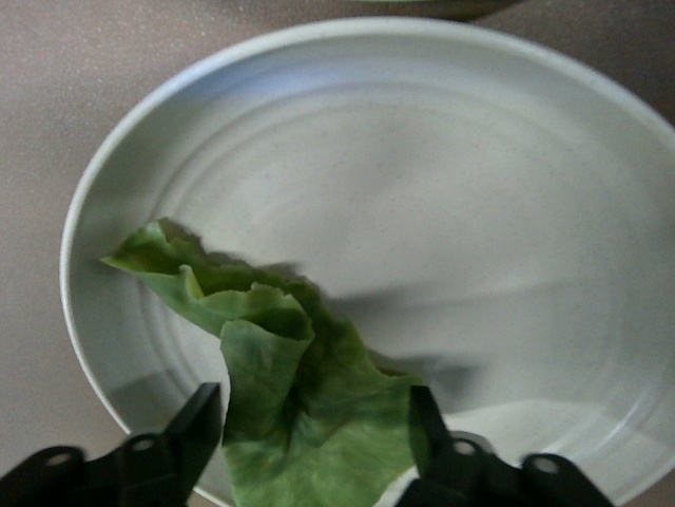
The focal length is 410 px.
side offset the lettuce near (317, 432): 0.2 centimeters to the right.
